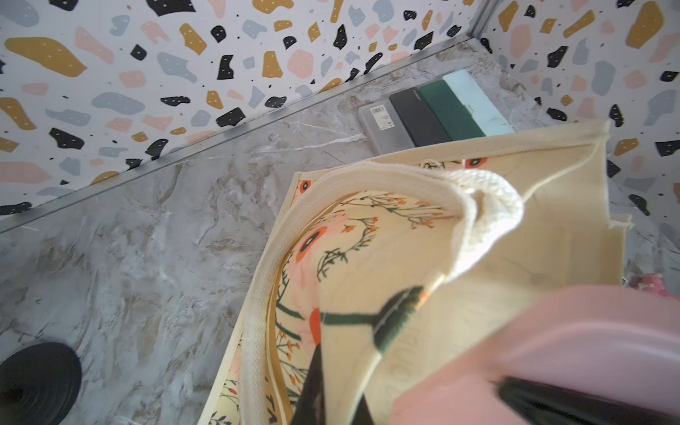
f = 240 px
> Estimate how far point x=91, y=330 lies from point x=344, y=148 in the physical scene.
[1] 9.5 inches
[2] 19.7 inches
2
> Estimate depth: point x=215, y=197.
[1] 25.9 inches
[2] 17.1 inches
2
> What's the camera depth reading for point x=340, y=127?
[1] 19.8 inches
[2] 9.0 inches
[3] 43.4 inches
1
